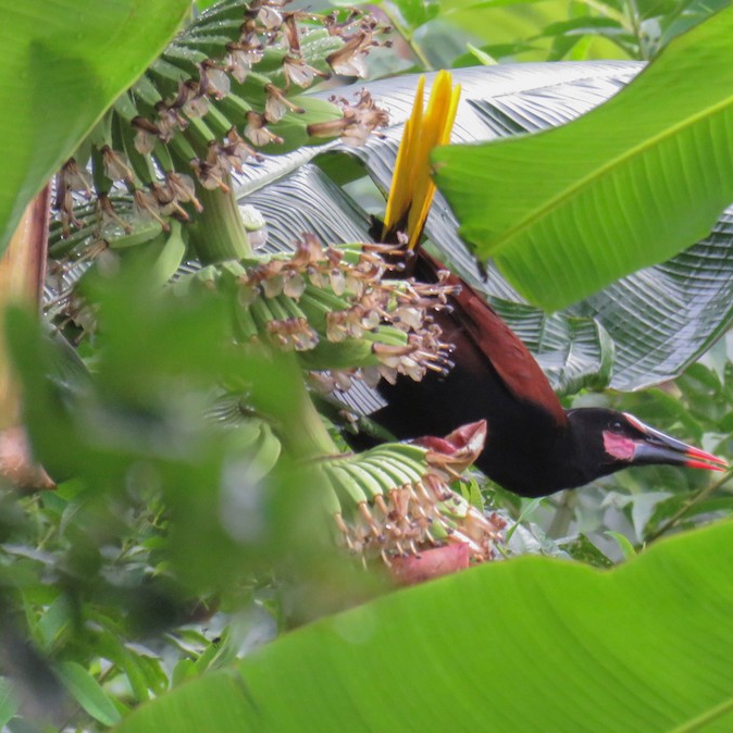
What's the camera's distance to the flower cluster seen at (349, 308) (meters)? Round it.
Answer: Looks like 1.4 m.
